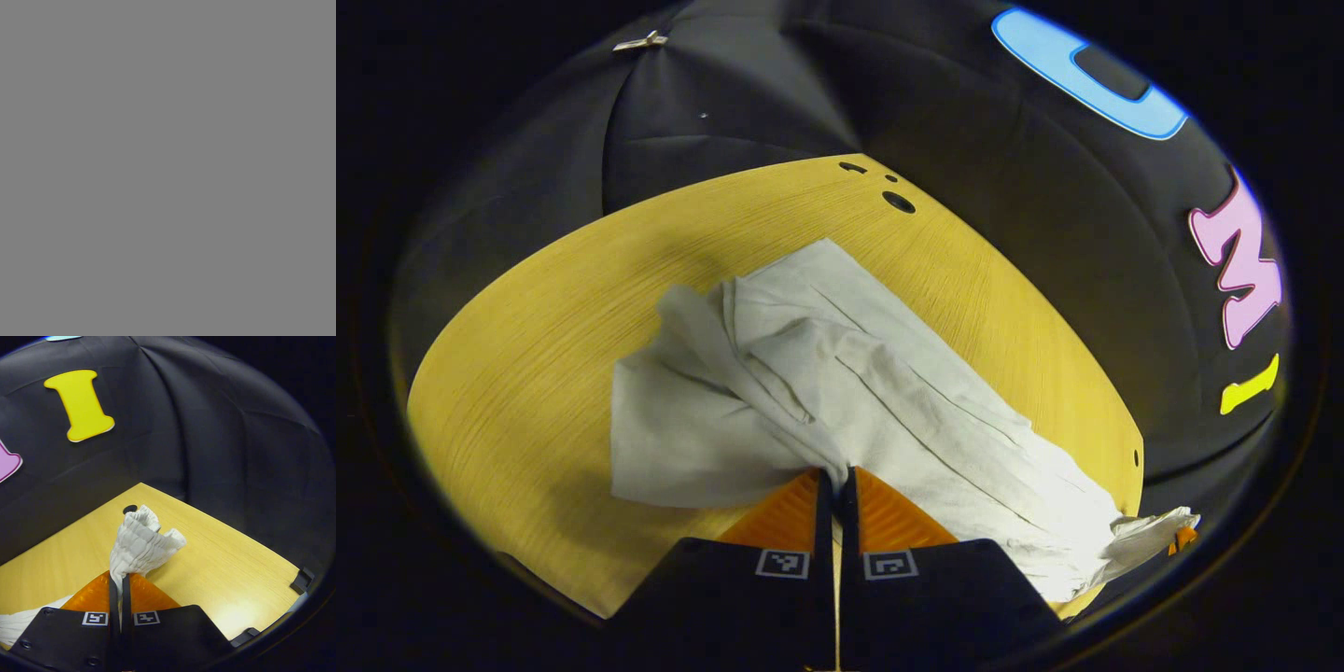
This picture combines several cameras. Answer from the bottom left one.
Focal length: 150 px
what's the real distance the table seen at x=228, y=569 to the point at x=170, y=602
9.7 inches
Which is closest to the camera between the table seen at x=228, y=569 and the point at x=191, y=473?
The table seen at x=228, y=569
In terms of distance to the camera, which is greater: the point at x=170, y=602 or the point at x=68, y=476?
The point at x=68, y=476
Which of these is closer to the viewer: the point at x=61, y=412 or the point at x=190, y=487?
The point at x=61, y=412
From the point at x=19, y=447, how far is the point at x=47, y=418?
4.9 inches
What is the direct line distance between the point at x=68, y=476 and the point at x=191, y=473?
20.9 inches
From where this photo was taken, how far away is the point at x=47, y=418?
9.6 inches
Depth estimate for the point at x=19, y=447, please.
8.8 inches
